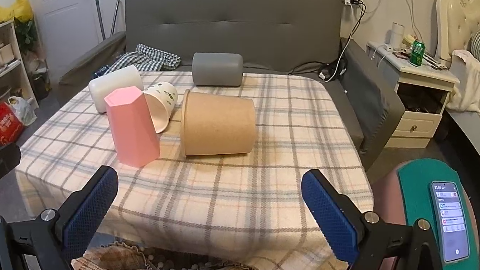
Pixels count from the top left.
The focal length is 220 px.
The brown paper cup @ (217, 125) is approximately 87 millimeters in width.
